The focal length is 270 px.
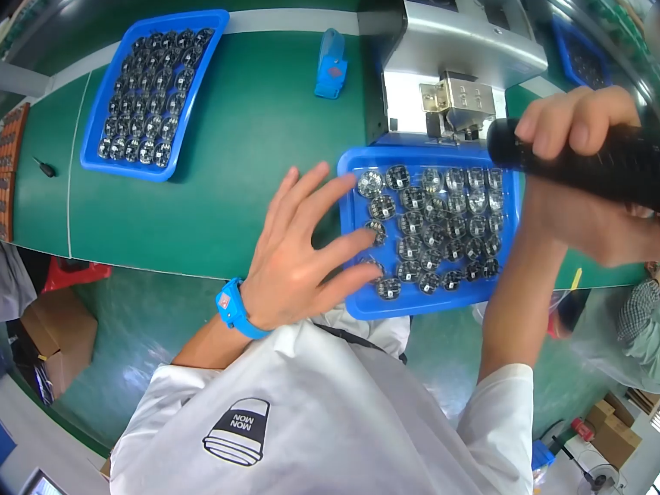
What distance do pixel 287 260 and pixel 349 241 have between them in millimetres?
50

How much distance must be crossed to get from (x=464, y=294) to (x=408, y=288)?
0.075 m

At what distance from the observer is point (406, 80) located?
0.563 ft

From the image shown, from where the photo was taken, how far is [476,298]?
28.4 cm

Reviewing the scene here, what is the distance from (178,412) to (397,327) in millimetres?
399

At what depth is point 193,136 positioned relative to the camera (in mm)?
239

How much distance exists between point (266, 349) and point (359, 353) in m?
0.137

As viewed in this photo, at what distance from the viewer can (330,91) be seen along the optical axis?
0.773 feet

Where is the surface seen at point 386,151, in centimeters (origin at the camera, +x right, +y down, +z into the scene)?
(5.4, -9.2, 24.0)

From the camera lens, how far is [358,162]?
9.53 inches

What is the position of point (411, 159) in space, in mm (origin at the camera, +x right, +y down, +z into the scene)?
(82, -89, 248)

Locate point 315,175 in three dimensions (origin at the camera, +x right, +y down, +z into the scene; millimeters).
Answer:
(-12, -59, 211)

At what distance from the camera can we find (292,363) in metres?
0.283

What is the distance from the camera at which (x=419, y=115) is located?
0.178 m

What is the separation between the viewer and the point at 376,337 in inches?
16.96

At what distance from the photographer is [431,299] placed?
0.914 ft
